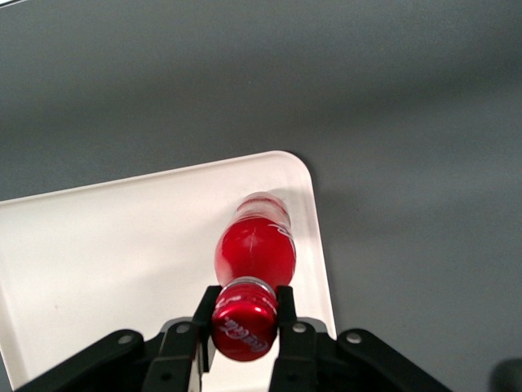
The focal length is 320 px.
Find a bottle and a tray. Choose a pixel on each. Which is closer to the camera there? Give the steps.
Bottle: at (254, 261), depth ≈ 16.2 cm
Tray: at (100, 259), depth ≈ 33.6 cm
Depths: 16.2 < 33.6
Closer: bottle
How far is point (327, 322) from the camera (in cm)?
33.2
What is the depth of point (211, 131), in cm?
31.6
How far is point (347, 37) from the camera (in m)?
0.299
